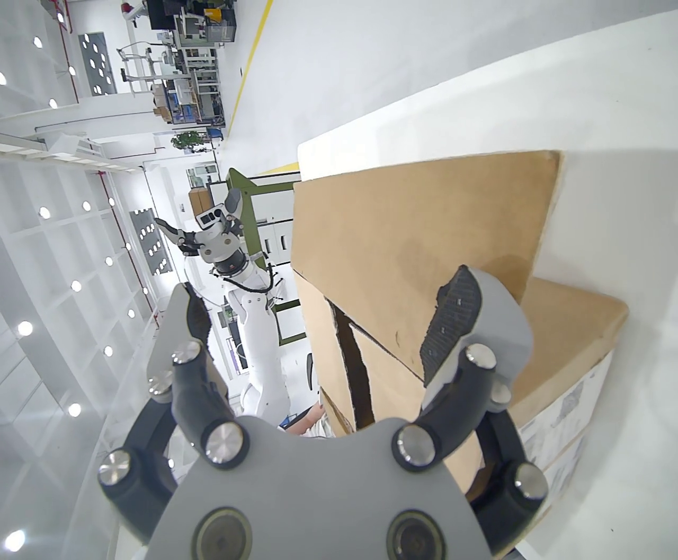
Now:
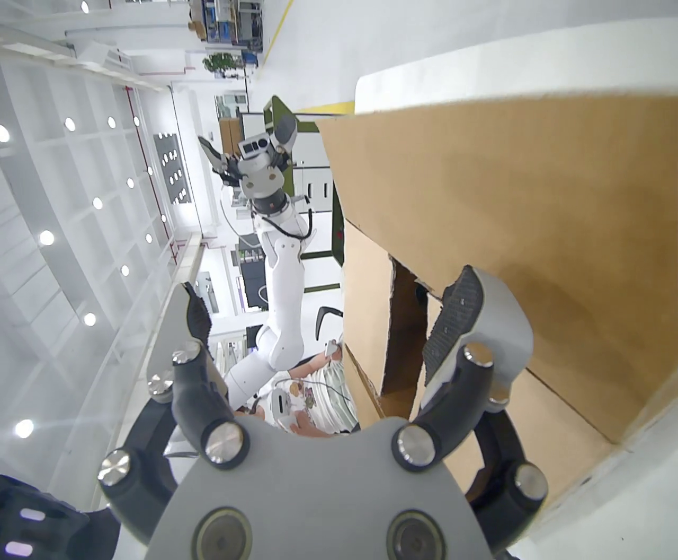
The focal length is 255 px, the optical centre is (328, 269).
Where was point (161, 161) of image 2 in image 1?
[139, 236]
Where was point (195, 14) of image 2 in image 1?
[159, 101]
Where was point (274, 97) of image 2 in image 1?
[231, 169]
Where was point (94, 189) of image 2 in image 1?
[71, 272]
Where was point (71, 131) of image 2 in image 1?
[46, 219]
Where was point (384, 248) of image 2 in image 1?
[320, 291]
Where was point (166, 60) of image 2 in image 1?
[135, 143]
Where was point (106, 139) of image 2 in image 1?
[82, 222]
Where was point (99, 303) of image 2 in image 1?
[84, 391]
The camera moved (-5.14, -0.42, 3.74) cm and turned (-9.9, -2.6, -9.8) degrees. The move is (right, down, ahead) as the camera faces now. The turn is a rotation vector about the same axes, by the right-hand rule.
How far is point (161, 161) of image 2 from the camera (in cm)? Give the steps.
Match in image 1: (139, 236)
Lens distortion: small
Without the rotation = (139, 236) rotated by (9.9, 2.6, 9.8) degrees = (160, 160)
Shift in x = 160 - 161 = -1 px, too small to triangulate
Estimated depth ≈ 615.0 cm
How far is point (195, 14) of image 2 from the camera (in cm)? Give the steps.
Match in image 1: (159, 101)
Lens distortion: too large to triangulate
Estimated depth ≈ 402.8 cm
